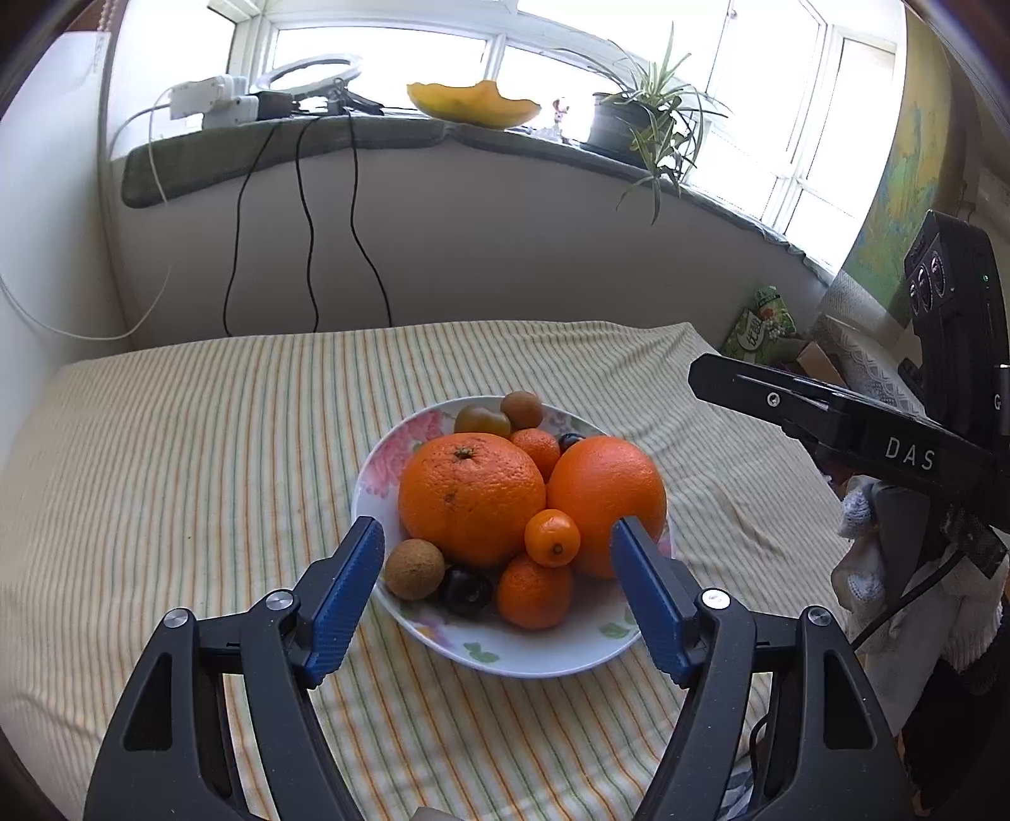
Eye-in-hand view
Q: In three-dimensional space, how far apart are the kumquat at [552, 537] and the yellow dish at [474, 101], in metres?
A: About 0.467 metres
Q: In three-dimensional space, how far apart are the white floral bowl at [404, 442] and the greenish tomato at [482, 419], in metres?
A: About 0.048 metres
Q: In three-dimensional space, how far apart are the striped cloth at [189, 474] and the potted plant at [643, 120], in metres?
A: About 0.626 metres
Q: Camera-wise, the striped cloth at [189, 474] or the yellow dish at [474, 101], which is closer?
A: The striped cloth
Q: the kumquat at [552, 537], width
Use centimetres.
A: About 2.4 centimetres
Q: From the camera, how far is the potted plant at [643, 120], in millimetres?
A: About 382 millimetres
